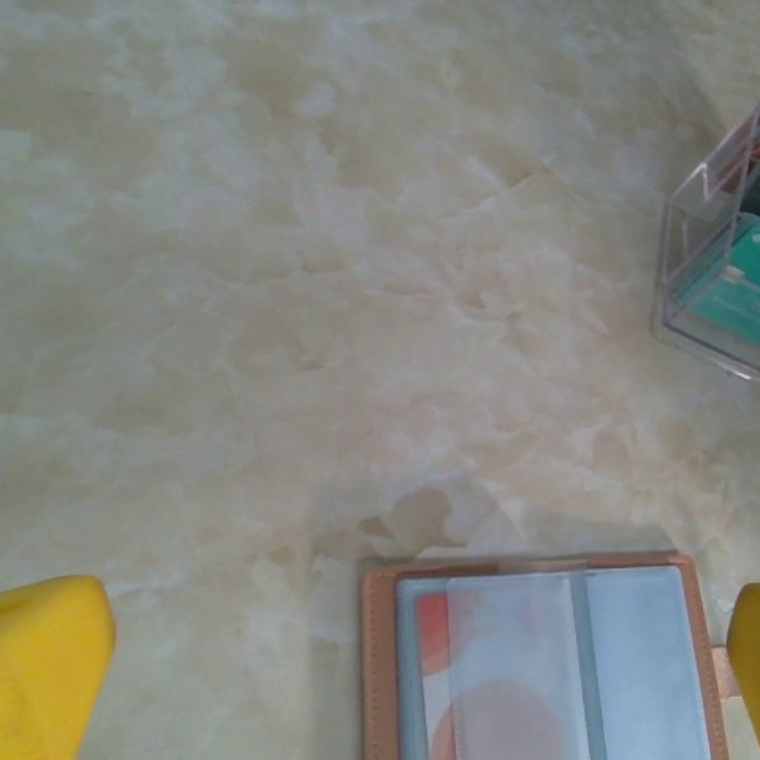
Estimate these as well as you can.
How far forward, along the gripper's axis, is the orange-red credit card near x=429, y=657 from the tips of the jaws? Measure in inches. 3.5 inches.
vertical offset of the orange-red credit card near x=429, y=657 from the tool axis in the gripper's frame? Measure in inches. Down by 4.6 inches.
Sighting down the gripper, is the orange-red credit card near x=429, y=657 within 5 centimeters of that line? No.
